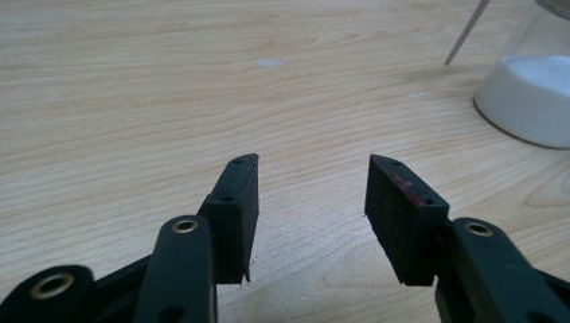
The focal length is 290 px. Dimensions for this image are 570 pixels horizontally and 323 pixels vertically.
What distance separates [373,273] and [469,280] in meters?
0.079

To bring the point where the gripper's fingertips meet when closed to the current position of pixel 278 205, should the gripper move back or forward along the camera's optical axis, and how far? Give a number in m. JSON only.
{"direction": "forward", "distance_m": 0.038}

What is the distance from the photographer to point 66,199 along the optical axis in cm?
14.4

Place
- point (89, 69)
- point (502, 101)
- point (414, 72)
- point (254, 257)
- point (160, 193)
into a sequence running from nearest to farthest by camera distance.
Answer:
1. point (254, 257)
2. point (160, 193)
3. point (502, 101)
4. point (89, 69)
5. point (414, 72)

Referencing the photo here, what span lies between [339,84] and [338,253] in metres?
0.148

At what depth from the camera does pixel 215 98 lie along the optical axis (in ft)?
0.692

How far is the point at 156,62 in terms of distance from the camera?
0.239 metres

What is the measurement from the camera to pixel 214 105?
0.675ft

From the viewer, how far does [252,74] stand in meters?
0.237

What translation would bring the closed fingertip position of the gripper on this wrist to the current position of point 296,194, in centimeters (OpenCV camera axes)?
(-0.4, 1.0, 4.4)

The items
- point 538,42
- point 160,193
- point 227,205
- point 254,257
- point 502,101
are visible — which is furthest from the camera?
point 502,101

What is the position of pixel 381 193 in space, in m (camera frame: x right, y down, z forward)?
(0.029, 0.010, 0.090)

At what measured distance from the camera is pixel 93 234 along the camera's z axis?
0.436ft

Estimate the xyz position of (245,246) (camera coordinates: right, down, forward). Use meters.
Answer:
(-0.011, 0.022, 0.077)

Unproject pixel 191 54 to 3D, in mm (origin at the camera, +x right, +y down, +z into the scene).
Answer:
(-81, -93, 253)

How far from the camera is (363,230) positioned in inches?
5.69

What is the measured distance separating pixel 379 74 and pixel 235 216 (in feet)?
0.729

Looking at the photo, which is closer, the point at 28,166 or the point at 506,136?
the point at 28,166

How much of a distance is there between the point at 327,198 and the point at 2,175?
17.1cm

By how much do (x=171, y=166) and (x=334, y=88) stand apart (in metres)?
0.138

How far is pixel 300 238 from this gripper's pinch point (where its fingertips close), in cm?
3.9

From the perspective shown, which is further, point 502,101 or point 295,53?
point 295,53

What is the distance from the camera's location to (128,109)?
0.196 metres

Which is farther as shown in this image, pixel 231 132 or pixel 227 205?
pixel 231 132

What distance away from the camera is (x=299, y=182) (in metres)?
0.163

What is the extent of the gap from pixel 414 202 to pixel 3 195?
18.6cm

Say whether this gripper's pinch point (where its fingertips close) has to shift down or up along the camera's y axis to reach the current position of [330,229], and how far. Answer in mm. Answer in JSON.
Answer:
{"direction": "down", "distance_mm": 26}
